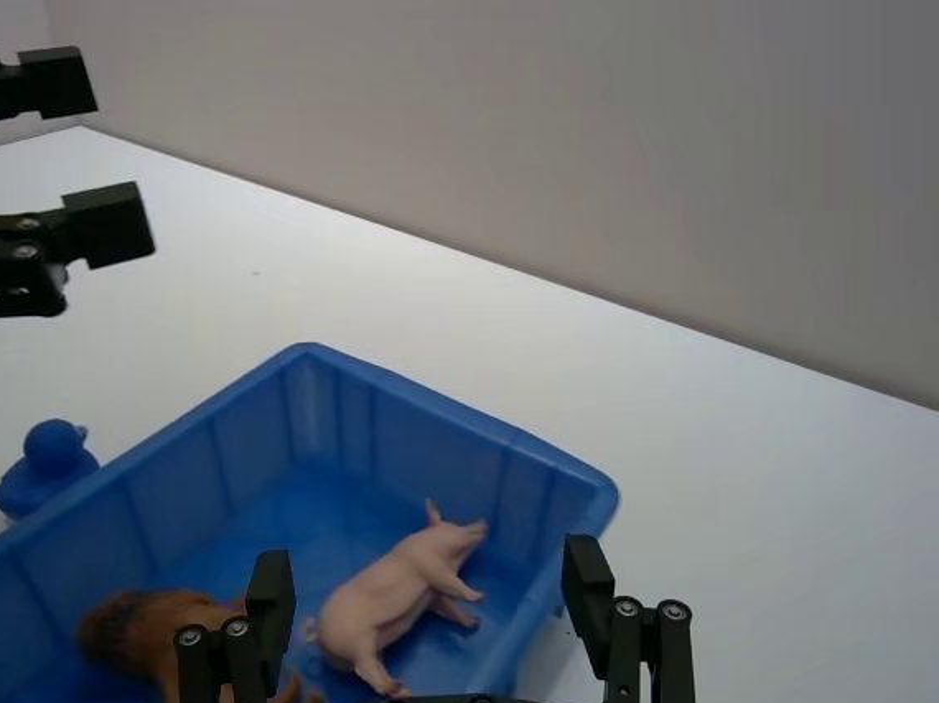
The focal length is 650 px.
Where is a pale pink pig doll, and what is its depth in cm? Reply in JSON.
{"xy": [373, 609], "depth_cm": 26.3}
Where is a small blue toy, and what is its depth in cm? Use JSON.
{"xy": [55, 461], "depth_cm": 32.3}
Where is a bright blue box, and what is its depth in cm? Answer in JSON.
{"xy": [315, 460], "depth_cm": 36.2}
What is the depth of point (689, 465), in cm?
37.6
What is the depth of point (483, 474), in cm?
30.1
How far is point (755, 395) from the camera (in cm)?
42.9
